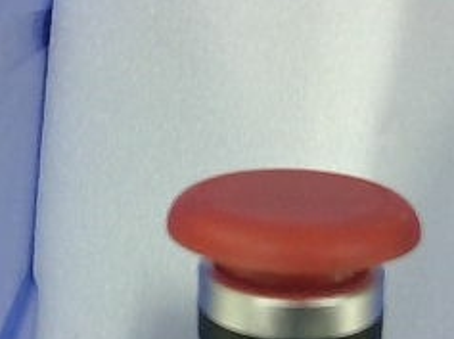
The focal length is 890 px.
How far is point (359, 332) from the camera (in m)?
0.141
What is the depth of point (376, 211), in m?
0.145
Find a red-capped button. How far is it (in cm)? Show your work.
Location: (278, 226)
Endpoints: (169, 224), (418, 232)
Size in pixels = sqrt((418 - 169)**2 + (232 - 224)**2) = 249 px
Physical size ~ 4.1 cm
Depth = focal length * physical size / size in pixels = 890 * 4.1 / 249 = 14.7 cm
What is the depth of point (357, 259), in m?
0.138
